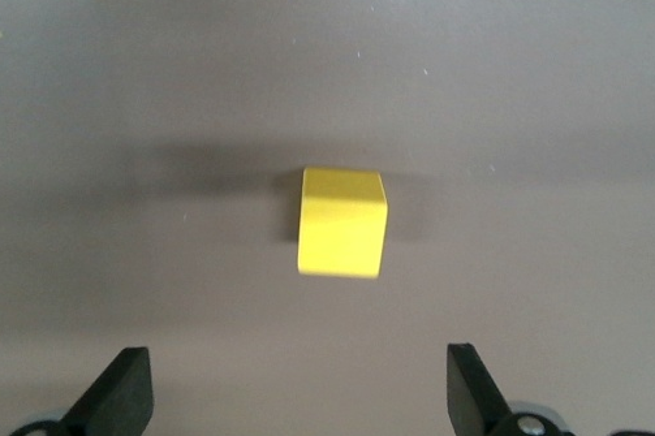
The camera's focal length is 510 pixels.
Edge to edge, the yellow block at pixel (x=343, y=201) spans 5.1 cm.
